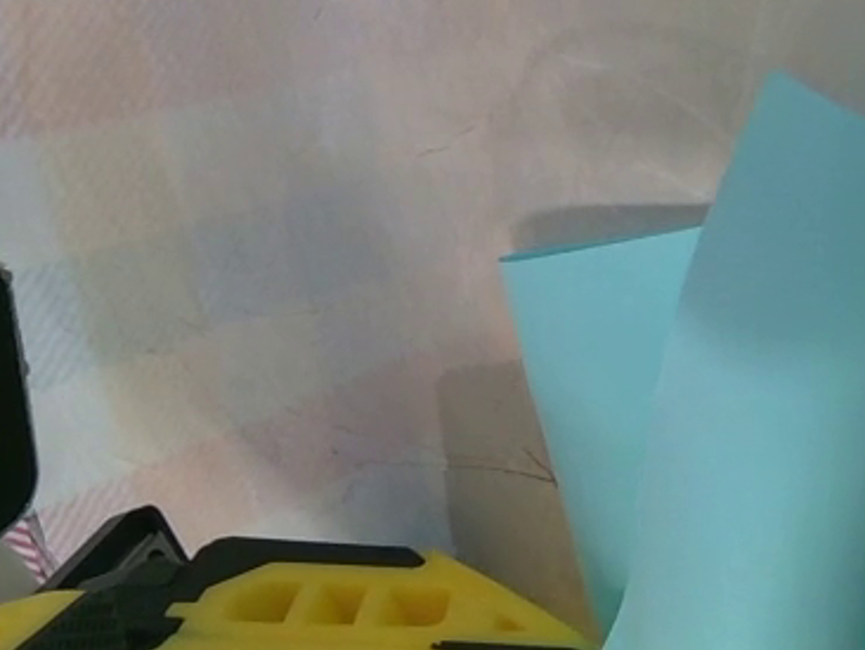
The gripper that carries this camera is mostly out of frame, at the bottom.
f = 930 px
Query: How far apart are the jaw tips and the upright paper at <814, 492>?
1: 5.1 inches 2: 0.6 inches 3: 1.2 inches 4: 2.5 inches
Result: 3
